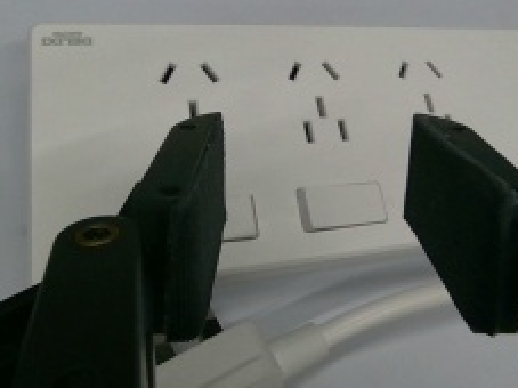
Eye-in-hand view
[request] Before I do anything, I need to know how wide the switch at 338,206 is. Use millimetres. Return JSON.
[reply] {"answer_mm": 13}
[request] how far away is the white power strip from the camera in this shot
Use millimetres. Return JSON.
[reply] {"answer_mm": 175}
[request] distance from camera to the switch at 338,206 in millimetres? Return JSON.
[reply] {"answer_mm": 159}
